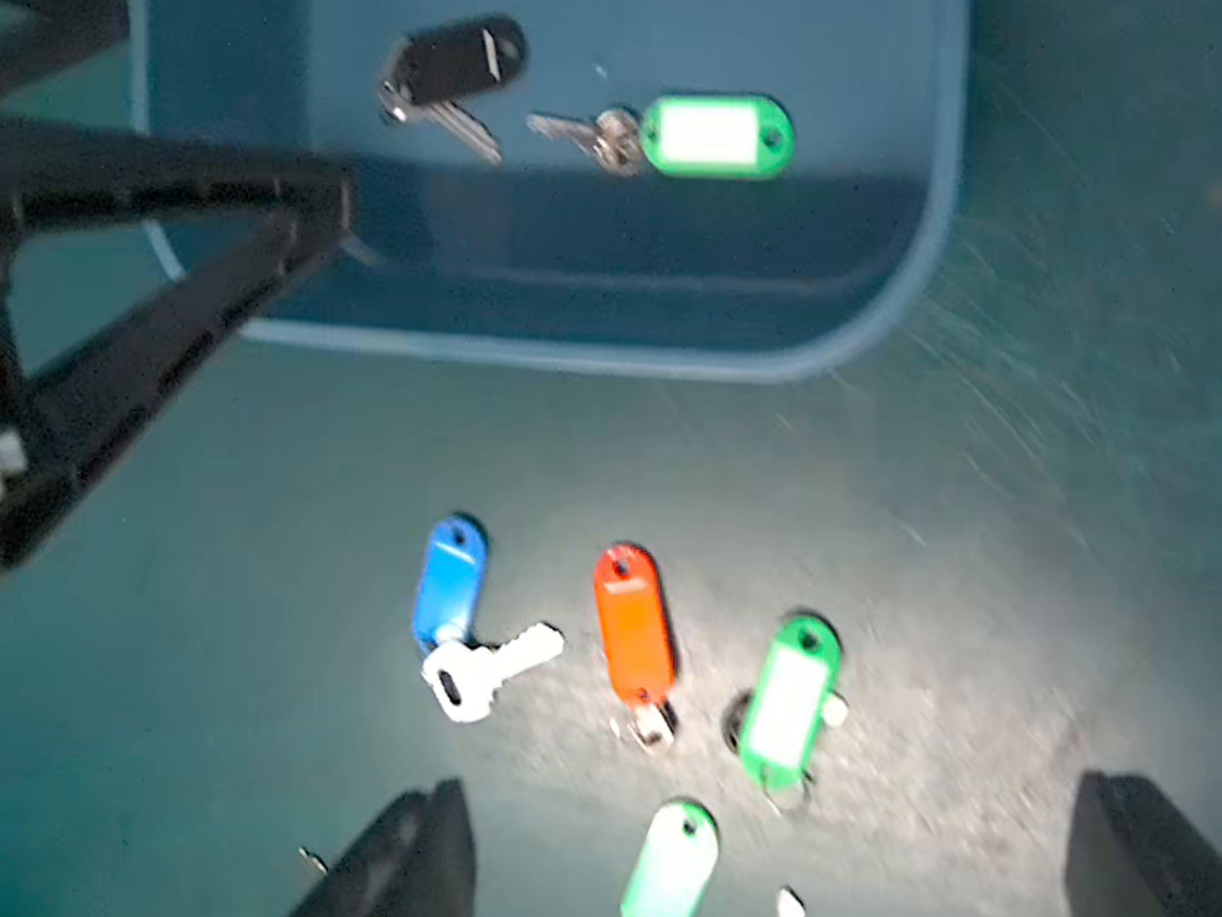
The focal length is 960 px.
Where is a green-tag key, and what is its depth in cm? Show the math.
Location: (707, 133)
Endpoints: (640, 137), (793, 137)
Apparent size = 793 - 640 = 153 px
Real size: about 5.0 cm
Distance = focal length * real size / apparent size = 960 * 5.0 / 153 = 31.4 cm
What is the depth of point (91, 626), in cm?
39.0
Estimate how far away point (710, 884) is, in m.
0.32
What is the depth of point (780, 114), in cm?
29.4
